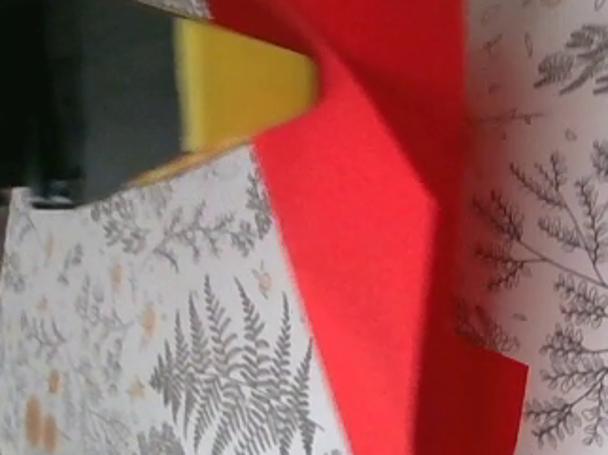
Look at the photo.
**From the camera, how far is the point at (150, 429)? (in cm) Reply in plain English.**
Seen from the camera, the point at (150, 429) lies at a depth of 44.4 cm.

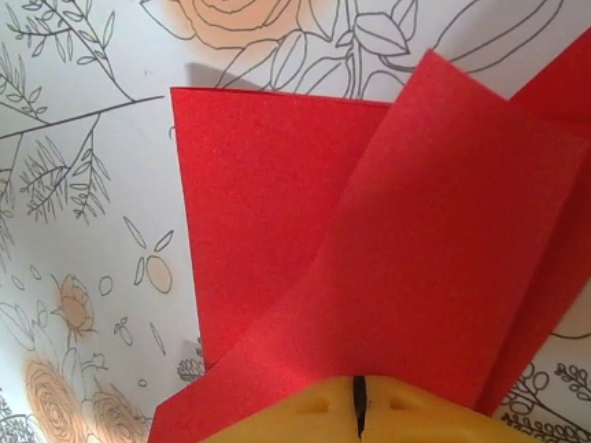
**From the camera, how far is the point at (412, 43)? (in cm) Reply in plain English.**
Seen from the camera, the point at (412, 43) lies at a depth of 7.1 cm.

